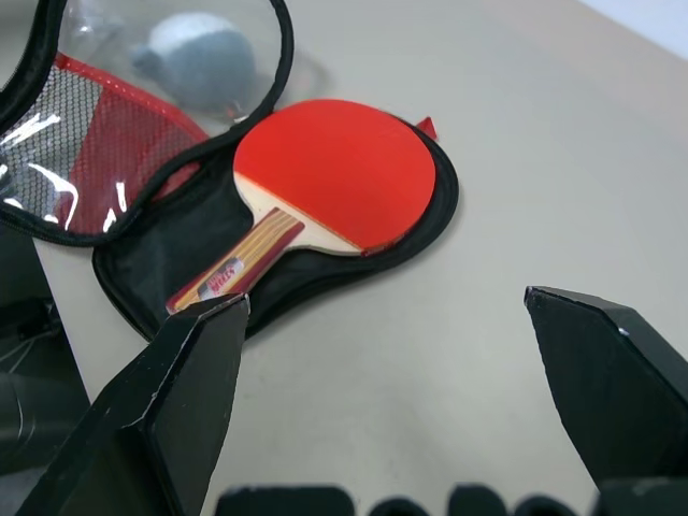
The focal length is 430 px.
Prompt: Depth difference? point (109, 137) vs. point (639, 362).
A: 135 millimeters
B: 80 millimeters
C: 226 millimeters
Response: C: 226 millimeters

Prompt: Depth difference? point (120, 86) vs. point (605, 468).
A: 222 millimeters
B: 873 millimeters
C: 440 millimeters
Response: A: 222 millimeters

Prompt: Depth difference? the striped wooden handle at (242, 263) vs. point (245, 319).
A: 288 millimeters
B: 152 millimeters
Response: B: 152 millimeters

